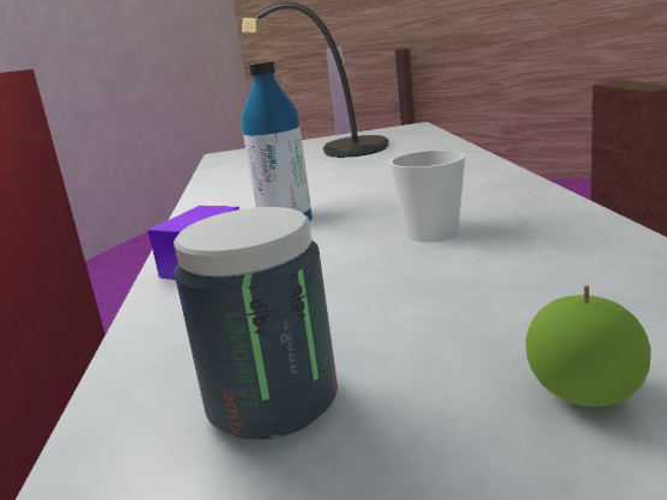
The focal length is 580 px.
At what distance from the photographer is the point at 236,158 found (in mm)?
1186

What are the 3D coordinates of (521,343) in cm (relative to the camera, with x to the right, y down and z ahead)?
(12.9, 6.4, 40.6)

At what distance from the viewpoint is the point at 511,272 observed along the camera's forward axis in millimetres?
515

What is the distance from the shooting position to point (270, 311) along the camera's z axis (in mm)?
308

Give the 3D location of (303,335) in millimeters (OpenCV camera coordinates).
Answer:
(-17, 48, 324)

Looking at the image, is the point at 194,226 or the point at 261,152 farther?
the point at 261,152

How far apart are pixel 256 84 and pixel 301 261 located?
406mm

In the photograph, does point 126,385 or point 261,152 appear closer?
point 126,385

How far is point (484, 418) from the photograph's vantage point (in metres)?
0.338

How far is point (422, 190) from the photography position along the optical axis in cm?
57.8

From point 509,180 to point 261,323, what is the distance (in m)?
0.569

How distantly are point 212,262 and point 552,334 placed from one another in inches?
7.39

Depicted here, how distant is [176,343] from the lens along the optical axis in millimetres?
462

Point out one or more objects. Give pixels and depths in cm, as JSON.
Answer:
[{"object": "bottle", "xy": [274, 144], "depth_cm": 66.7}, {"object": "cup", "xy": [429, 193], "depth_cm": 57.7}, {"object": "jar", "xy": [256, 321], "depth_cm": 30.8}]

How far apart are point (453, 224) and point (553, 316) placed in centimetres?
28.2

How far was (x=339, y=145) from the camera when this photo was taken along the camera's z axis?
108.3 cm

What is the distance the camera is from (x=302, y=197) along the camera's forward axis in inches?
27.70

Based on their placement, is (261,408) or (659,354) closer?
(261,408)
